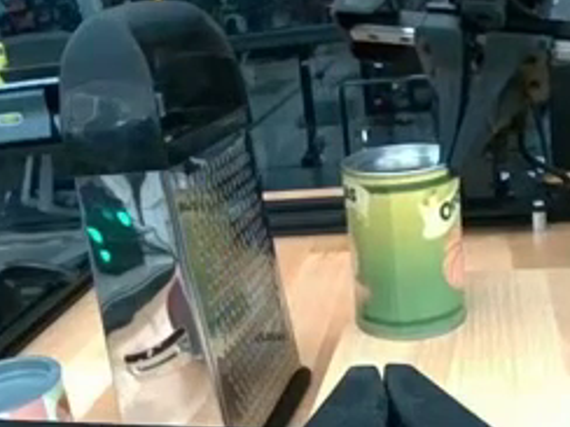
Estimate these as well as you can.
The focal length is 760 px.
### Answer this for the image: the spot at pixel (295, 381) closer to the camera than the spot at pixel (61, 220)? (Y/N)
Y.

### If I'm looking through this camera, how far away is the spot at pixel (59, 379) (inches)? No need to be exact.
The distance between the lens and the spot at pixel (59, 379) is 17 inches.

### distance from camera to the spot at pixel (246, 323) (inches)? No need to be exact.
The spot at pixel (246, 323) is at a depth of 17 inches.

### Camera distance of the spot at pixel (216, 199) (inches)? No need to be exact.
The image puts the spot at pixel (216, 199) at a depth of 16 inches.

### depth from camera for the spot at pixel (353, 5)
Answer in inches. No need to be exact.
Looking through the camera, the spot at pixel (353, 5) is about 18 inches away.

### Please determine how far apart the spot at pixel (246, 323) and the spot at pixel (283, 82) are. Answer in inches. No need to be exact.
The real-world distance between the spot at pixel (246, 323) and the spot at pixel (283, 82) is approximately 139 inches.

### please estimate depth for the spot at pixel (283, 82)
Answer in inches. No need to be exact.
The range from the camera to the spot at pixel (283, 82) is 153 inches.

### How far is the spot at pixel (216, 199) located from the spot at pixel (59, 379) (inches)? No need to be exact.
Taking depth into account, the spot at pixel (216, 199) and the spot at pixel (59, 379) are 5 inches apart.

